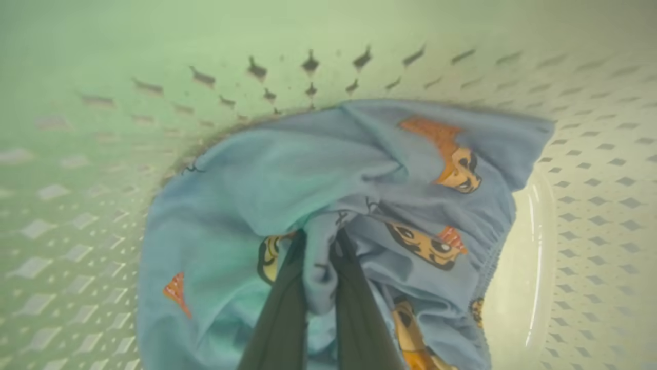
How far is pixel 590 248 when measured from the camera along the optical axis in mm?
124

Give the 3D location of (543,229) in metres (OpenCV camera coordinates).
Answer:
(0.122, 0.028, 0.138)

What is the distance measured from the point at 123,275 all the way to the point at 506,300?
0.676 ft

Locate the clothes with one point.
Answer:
[246,180]

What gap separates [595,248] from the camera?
122 millimetres

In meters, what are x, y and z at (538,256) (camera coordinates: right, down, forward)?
(0.122, 0.045, 0.142)

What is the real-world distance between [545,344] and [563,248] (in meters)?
0.059

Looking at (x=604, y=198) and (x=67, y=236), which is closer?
(x=67, y=236)

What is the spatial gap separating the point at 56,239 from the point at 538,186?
0.708 ft

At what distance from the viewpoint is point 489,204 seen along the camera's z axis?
109 millimetres

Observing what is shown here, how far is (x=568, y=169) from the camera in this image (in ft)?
0.386

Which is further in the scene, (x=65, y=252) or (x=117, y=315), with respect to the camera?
(x=117, y=315)

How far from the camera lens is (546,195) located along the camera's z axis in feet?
0.437

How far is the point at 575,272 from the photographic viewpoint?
0.429 feet

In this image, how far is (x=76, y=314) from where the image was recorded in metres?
0.094

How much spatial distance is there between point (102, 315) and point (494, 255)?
0.583 feet

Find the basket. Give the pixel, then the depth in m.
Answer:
[590, 180], 0.113 m

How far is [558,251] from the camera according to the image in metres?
0.136

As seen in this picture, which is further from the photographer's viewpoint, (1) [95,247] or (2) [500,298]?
(2) [500,298]
